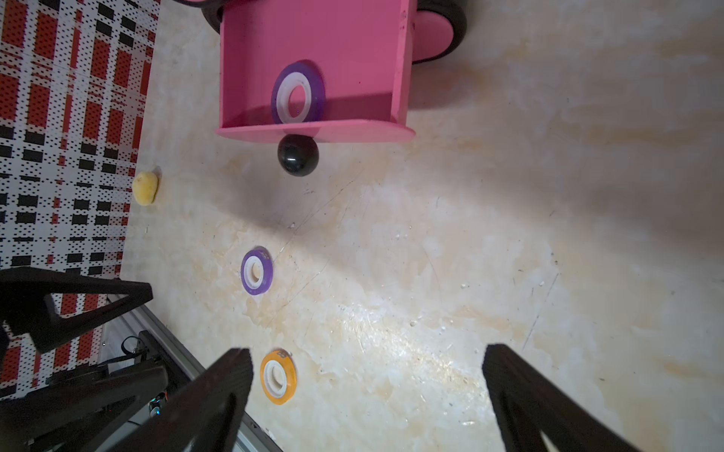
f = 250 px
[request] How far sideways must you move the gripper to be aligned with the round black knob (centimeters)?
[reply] 4.9 cm to the left.
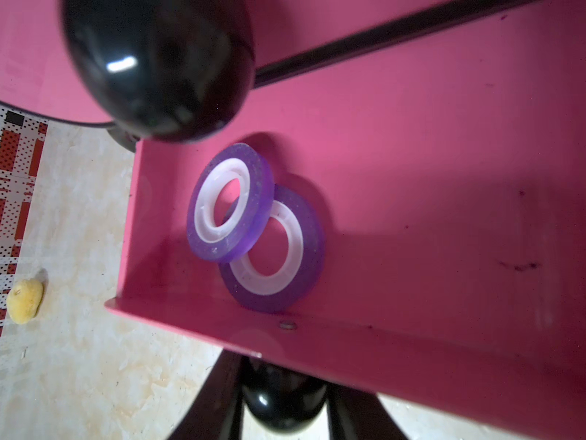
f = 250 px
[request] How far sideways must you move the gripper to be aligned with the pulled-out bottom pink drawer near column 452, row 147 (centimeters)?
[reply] 5.6 cm to the right.
